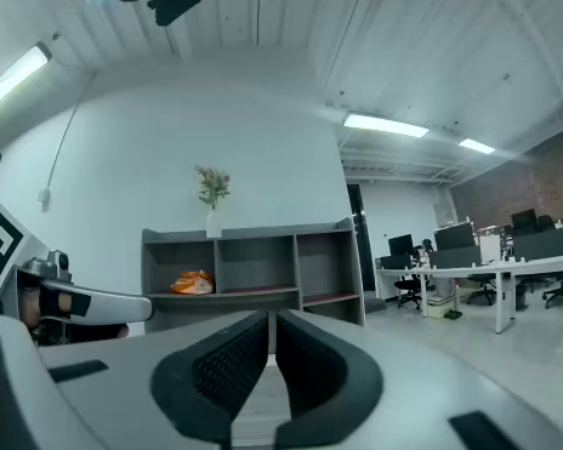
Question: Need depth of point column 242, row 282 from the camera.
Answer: Roughly 792 mm

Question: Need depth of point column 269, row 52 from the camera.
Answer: Roughly 1140 mm

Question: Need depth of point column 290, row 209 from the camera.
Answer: Roughly 892 mm

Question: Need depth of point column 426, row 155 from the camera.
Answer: Roughly 3056 mm

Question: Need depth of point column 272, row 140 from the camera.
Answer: Roughly 961 mm

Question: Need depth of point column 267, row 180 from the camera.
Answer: Roughly 908 mm

